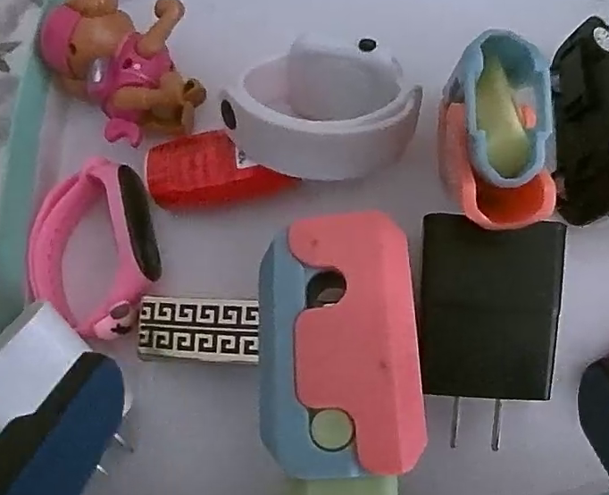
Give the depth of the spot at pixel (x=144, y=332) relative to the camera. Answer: 17.0 cm, roughly.
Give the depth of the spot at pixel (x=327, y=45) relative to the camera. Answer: 17.2 cm, roughly.
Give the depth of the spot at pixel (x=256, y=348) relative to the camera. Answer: 16.3 cm, roughly.
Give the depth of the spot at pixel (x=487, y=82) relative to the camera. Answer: 11.9 cm, roughly.
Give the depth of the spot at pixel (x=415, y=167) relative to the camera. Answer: 18.7 cm, roughly.
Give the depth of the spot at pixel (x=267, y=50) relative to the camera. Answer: 21.2 cm, roughly.
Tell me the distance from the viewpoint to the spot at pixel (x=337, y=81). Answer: Roughly 17.6 cm.
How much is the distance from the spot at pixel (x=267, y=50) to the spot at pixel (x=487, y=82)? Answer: roughly 11.7 cm
